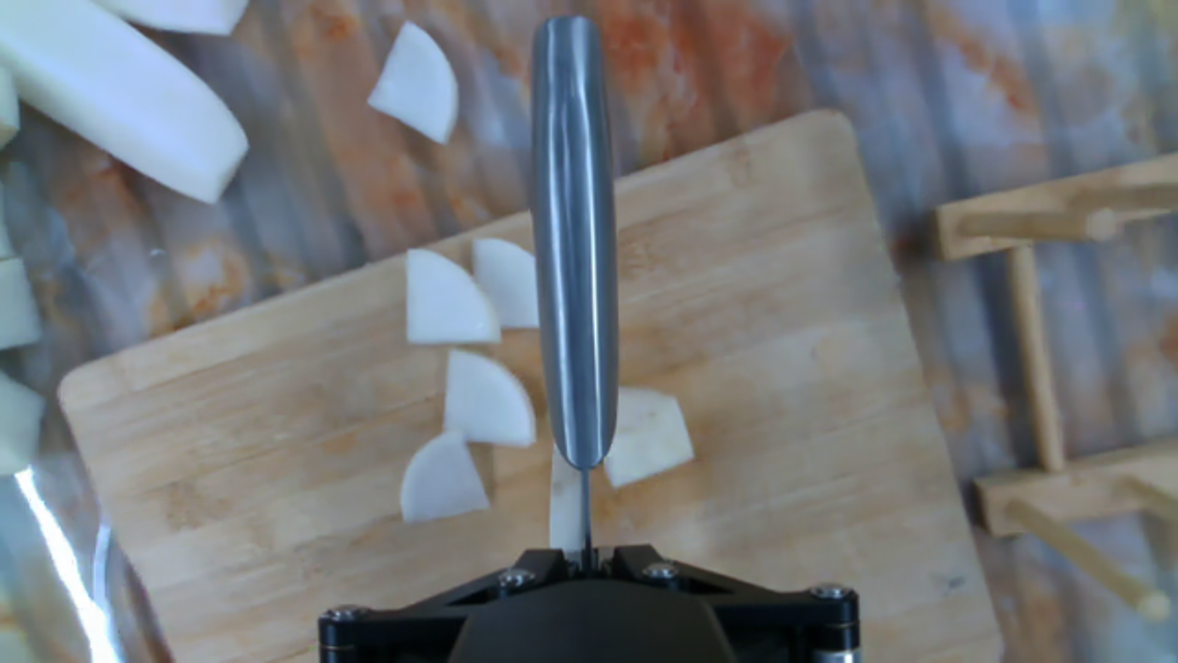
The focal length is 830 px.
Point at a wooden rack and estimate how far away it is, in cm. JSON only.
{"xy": [1094, 496], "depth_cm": 33.1}
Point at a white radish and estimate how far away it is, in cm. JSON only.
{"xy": [415, 94], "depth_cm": 33.6}
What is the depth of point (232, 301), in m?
0.354
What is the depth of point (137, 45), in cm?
32.2
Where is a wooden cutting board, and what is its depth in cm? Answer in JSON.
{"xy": [254, 422], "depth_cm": 34.2}
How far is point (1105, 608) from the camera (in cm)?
35.1
